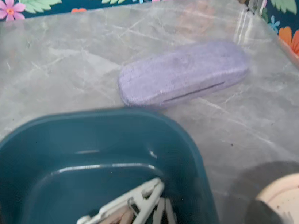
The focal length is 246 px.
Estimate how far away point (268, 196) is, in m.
0.18
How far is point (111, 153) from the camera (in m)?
0.23
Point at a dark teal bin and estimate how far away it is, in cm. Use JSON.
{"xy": [83, 149], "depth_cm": 22.4}
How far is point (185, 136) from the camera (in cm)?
18.2
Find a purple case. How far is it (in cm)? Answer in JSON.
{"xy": [181, 74], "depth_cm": 27.3}
